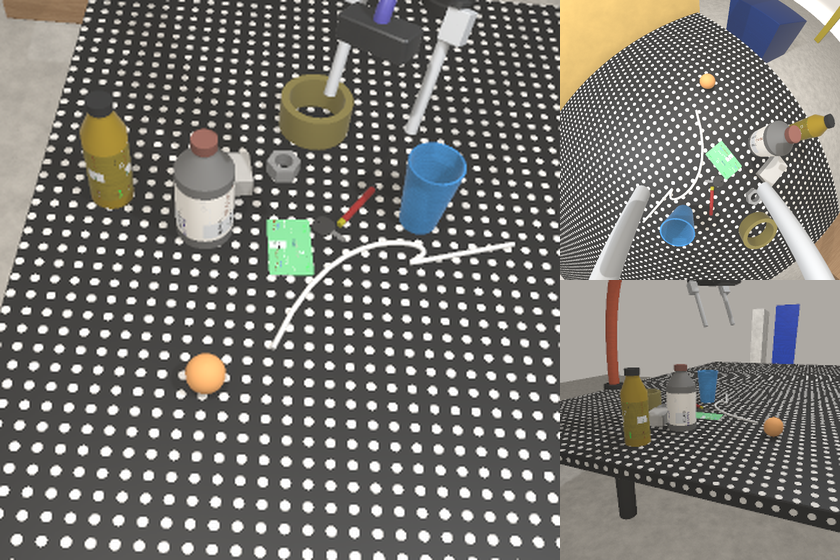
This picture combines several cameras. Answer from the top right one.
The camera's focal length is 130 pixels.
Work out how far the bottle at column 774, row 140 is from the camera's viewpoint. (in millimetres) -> approximately 218 millimetres
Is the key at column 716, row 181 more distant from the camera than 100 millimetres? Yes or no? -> yes
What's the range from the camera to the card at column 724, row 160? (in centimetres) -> approximately 32.9 centimetres
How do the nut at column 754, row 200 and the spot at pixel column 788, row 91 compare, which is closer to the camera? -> the nut at column 754, row 200
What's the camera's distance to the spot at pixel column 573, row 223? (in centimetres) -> approximately 29.2 centimetres
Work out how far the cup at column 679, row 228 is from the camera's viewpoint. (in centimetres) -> approximately 26.6 centimetres
